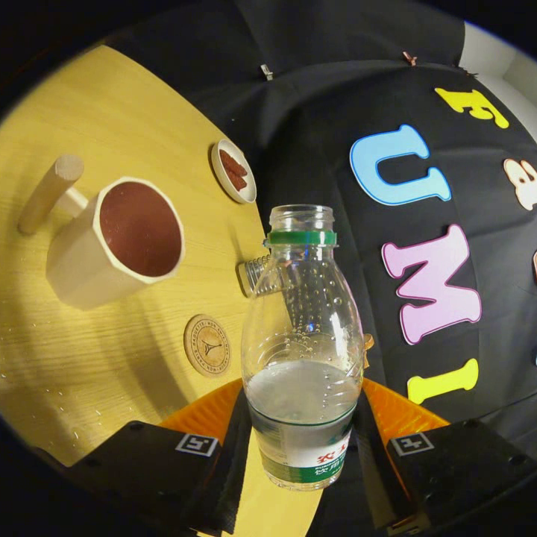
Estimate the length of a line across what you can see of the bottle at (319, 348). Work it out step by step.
Physical size ≈ 5.6 cm
Opposite edges: (241, 342), (365, 352)
Size in pixels = √((365 - 241)² + (352 - 342)²) = 124 px
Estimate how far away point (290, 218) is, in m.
0.099
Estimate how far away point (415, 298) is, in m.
0.673
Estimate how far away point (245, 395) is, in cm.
11.4
